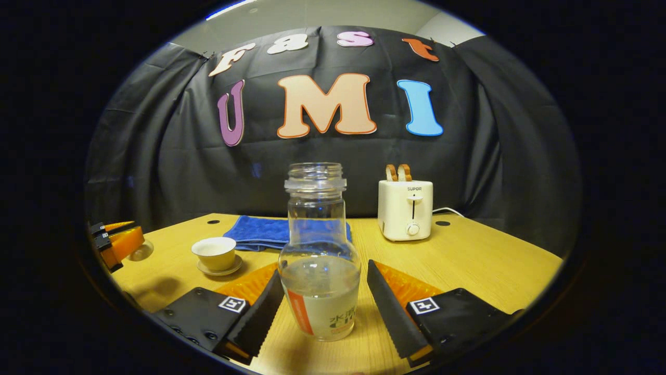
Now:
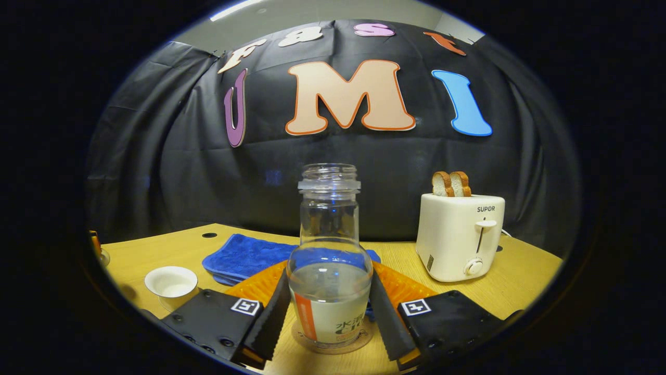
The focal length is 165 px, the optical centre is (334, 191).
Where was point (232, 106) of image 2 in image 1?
[228, 111]
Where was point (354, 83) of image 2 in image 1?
[331, 95]
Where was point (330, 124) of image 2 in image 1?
[311, 130]
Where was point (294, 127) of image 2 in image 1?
[283, 131]
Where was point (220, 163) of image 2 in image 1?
[216, 160]
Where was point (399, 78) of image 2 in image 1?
[368, 90]
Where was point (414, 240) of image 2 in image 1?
[376, 216]
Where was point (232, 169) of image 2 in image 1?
[229, 165]
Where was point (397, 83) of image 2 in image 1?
[366, 95]
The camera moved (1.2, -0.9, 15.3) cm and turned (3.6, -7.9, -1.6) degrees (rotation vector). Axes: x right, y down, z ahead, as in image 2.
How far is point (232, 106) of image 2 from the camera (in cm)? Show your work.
Match in image 1: (228, 111)
Lens distortion: too large to triangulate
Estimated depth ~ 46.7 cm
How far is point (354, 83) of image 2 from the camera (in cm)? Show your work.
Match in image 1: (331, 95)
Lens distortion: too large to triangulate
Estimated depth ~ 38.7 cm
